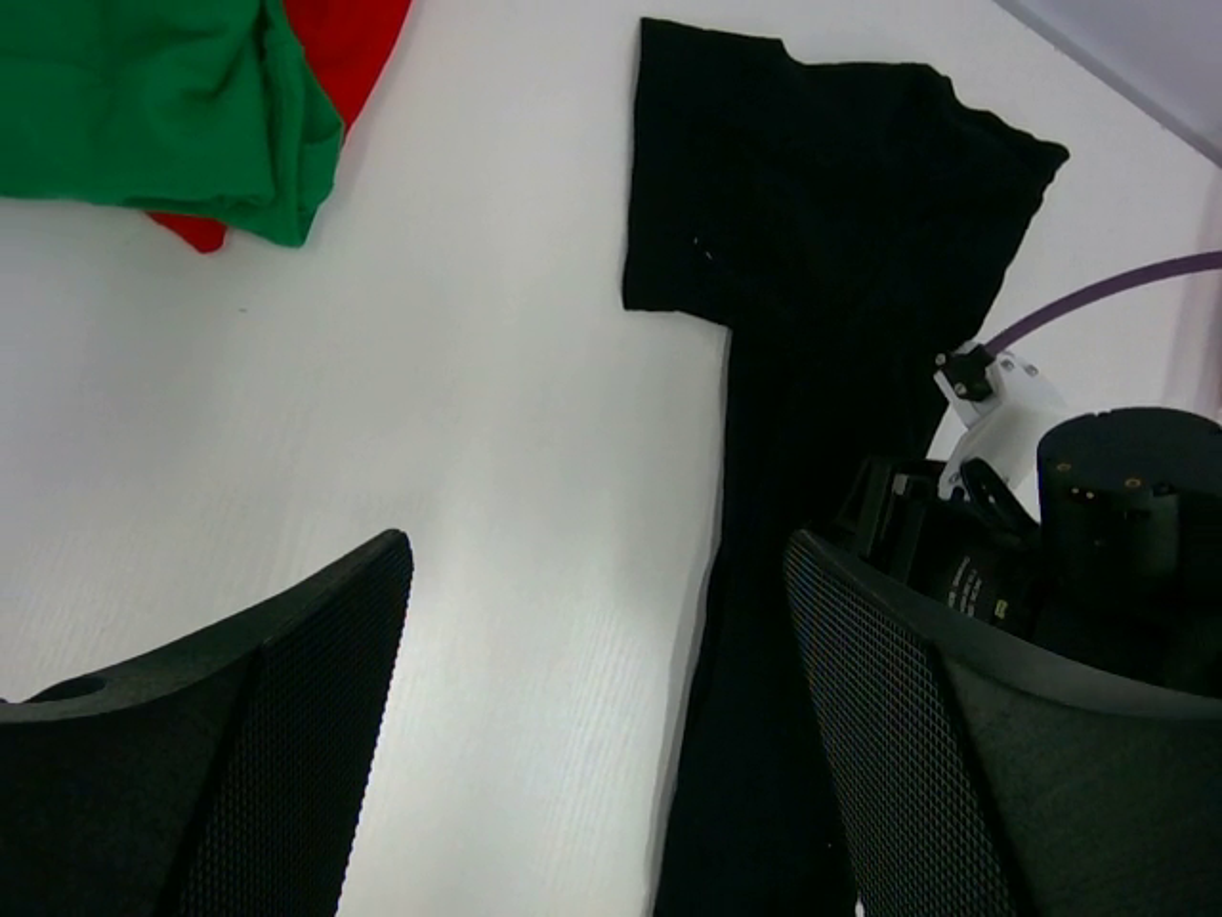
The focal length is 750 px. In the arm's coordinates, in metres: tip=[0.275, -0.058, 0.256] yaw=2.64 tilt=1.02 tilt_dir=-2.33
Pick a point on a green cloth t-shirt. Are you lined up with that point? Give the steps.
Green cloth t-shirt: pixel (167, 106)
Spot straight below the gripper: (414, 540)
Gap right in the picture: about -0.107 m
Gap up in the picture: about 0.167 m
Picture right, in the arm's axes = (cos(yaw), sin(yaw)) = (cos(2.64), sin(2.64)) = (-0.877, 0.481)
Picture up, in the arm's axes = (-sin(yaw), cos(yaw)) = (-0.481, -0.877)
Move = gap right * picture right + gap up * picture up = -0.107 * (-0.877, 0.481) + 0.167 * (-0.481, -0.877) = (0.014, -0.198) m
Target = tip + move = (0.275, -0.058) + (0.014, -0.198) = (0.289, -0.256) m
Distance to move = sqrt(0.014^2 + (-0.198)^2) = 0.198 m
Lined up (within 0.02 m)? 0.198 >= 0.02, so no
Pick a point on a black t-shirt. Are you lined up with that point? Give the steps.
Black t-shirt: pixel (829, 211)
Spot straight below the gripper: (414, 540)
Gap right in the picture: about 0.240 m
Gap up in the picture: about 0.198 m
Picture right, in the arm's axes = (cos(yaw), sin(yaw)) = (cos(2.64), sin(2.64)) = (-0.877, 0.481)
Picture up, in the arm's axes = (-sin(yaw), cos(yaw)) = (-0.481, -0.877)
Move = gap right * picture right + gap up * picture up = 0.240 * (-0.877, 0.481) + 0.198 * (-0.481, -0.877) = (-0.306, -0.058) m
Target = tip + move = (0.275, -0.058) + (-0.306, -0.058) = (-0.031, -0.116) m
Distance to move = sqrt((-0.306)^2 + (-0.058)^2) = 0.311 m
Lined up (within 0.02 m)? 0.311 >= 0.02, so no
